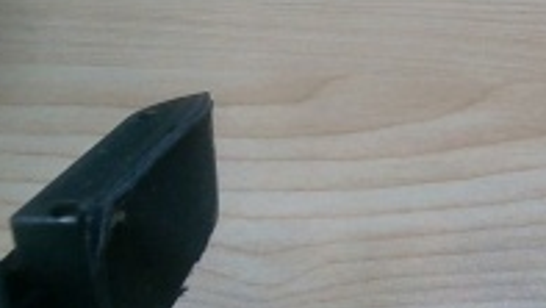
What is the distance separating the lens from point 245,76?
0.20 m

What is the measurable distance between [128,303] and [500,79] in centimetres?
14.6

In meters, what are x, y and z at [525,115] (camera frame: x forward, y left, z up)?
(0.171, -0.076, 0.011)

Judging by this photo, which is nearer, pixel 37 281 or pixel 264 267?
pixel 37 281

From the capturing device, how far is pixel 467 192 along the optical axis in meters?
0.15

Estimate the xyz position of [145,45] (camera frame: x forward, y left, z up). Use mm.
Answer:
(212, 42, 37)

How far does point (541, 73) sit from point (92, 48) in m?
0.15

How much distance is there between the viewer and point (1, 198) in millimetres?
171

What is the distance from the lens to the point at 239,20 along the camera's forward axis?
218mm

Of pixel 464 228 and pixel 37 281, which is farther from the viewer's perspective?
pixel 464 228

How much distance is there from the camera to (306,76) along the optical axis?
0.19 m

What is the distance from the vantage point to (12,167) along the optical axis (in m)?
0.18

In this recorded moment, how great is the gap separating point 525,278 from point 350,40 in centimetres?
10.3

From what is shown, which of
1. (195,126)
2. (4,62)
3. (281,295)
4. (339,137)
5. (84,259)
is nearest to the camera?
(84,259)

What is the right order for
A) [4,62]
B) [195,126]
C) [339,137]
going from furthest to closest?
1. [4,62]
2. [339,137]
3. [195,126]

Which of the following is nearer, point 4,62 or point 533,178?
point 533,178

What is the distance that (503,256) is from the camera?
0.14 meters

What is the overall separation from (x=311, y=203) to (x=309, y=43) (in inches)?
2.72

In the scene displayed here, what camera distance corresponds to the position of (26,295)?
71mm

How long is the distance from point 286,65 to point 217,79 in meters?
0.02

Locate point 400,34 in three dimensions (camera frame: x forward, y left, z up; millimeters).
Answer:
(204, -44, 42)

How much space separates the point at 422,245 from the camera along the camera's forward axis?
0.15m

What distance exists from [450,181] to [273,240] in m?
0.05
